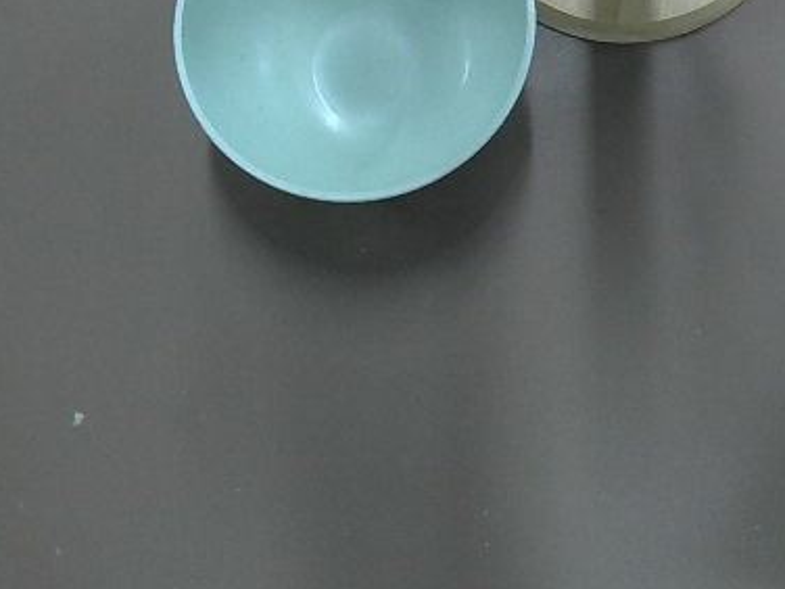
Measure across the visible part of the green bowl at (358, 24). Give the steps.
Real size ≈ 13.3 cm
Edges: (174, 28), (533, 28)
Size in pixels = 533 - 174 = 359 px
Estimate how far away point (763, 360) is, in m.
0.384
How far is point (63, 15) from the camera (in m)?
0.422
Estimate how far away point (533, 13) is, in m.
0.352
